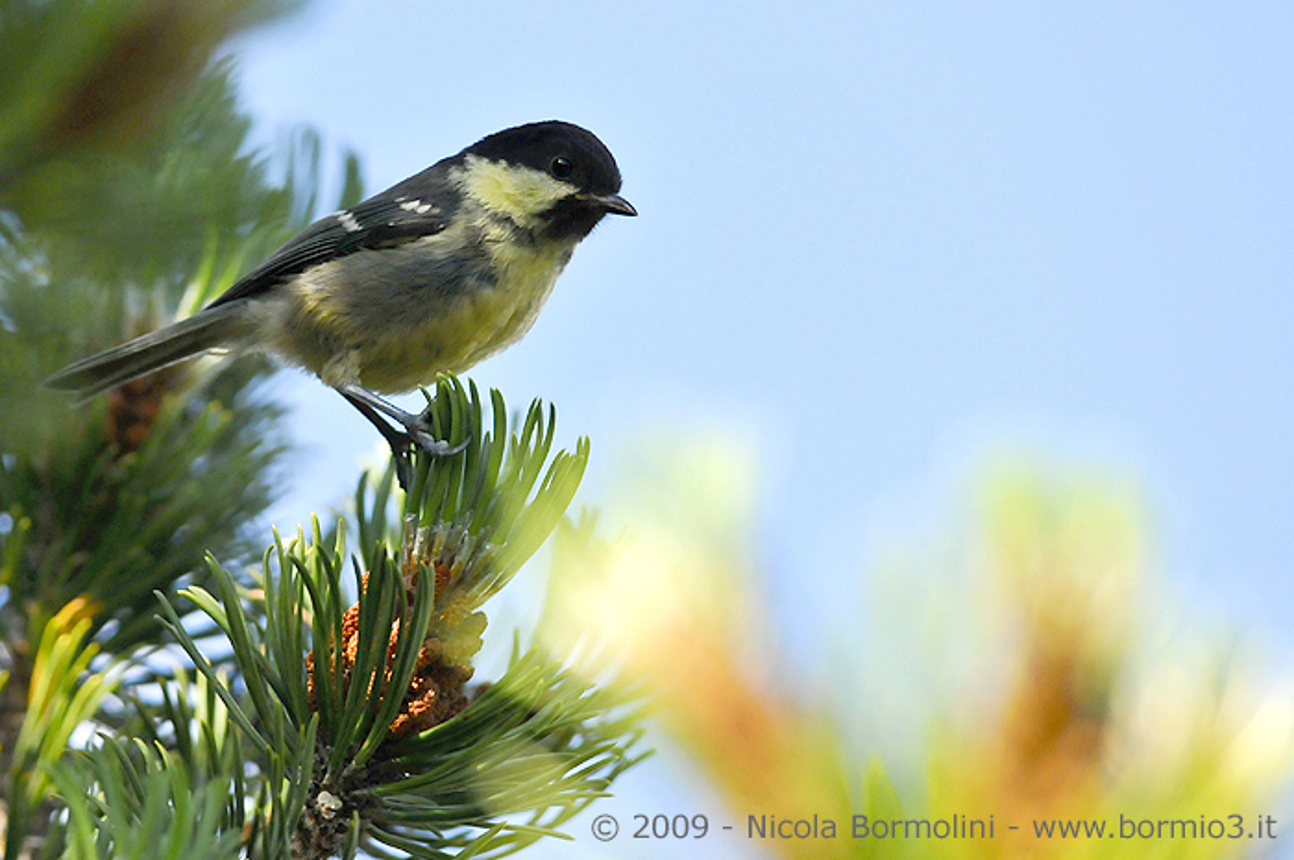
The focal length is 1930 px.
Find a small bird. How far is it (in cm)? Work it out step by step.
Location: (405, 276)
Edge pixels: (50, 387), (616, 182)
Size in the image = sqrt((616 - 50)^2 + (387 - 182)^2) = 602 px
True size ≈ 10.3 cm
Depth = focal length * true size / size in the image = 1930 * 10.3 / 602 = 33.0 cm
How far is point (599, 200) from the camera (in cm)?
34.1
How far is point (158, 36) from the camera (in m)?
0.23
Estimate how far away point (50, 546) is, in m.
0.26
